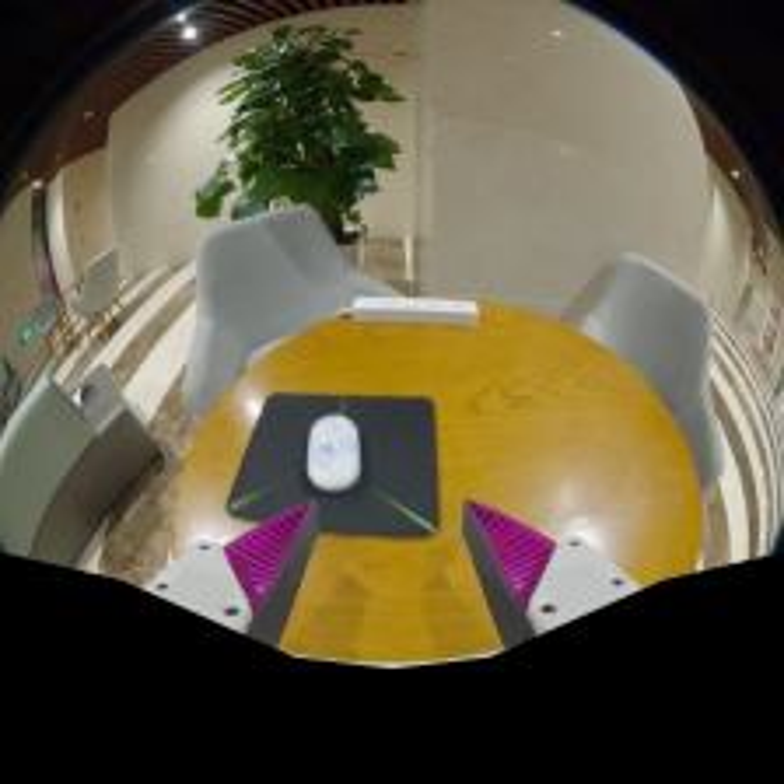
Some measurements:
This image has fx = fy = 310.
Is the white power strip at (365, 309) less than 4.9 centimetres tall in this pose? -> Yes.
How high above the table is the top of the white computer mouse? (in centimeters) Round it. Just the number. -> 3
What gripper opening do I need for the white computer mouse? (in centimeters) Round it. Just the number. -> 6
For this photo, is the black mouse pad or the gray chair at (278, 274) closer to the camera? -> black mouse pad
